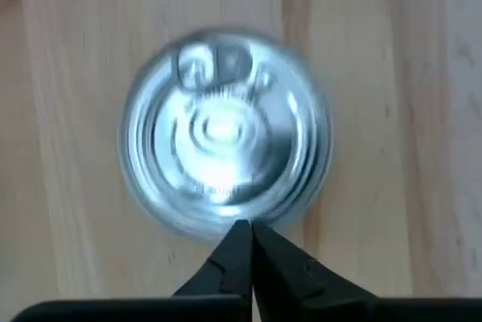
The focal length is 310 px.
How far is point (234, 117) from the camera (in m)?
0.138
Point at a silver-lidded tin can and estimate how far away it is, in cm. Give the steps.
Location: (224, 141)
Edges: (119, 148), (329, 117)
Span in pixels = √((329 − 119)² + (148 − 117)²) = 212 px
True span ≈ 9.7 cm
Depth = focal length × true span ÷ span in pixels = 310 × 9.7 ÷ 212 = 14.2 cm
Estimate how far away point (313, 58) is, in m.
0.153
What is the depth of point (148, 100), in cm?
14.1
